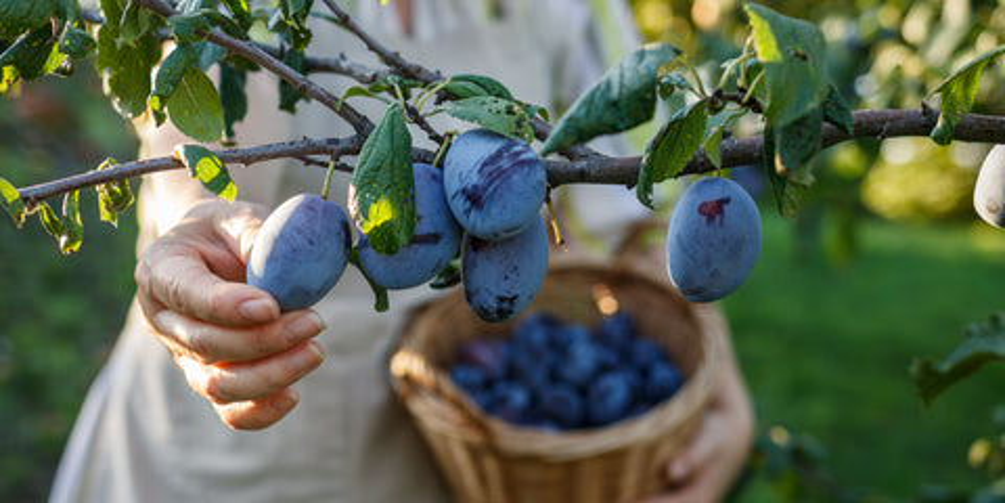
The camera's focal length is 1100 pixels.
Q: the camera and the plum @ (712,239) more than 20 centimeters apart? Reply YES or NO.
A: YES
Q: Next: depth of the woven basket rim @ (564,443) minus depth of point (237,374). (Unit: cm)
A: Approximately 38.7 centimeters
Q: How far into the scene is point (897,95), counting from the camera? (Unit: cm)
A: Approximately 85.1 centimeters
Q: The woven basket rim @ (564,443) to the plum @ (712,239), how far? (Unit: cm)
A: Approximately 46.4 centimeters
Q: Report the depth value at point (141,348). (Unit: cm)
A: Approximately 93.1 centimeters
